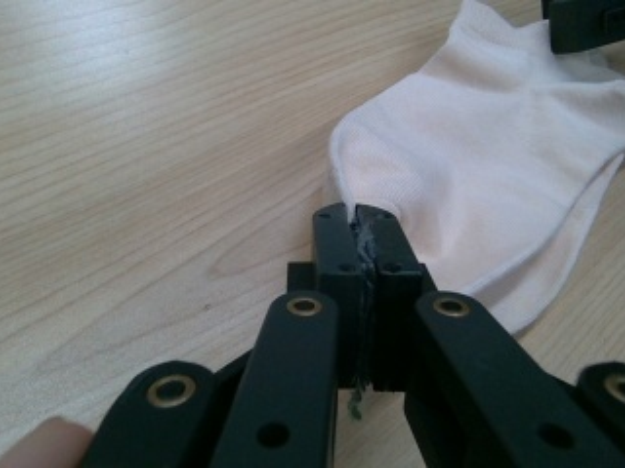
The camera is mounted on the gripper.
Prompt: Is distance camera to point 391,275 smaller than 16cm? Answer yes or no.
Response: yes

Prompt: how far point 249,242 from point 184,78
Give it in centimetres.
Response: 7.6cm

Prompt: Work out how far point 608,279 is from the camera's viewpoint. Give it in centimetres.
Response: 15.4cm

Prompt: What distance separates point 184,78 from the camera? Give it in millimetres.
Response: 165mm

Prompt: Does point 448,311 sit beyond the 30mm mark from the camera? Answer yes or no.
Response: yes

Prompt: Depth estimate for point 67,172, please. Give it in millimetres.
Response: 135mm

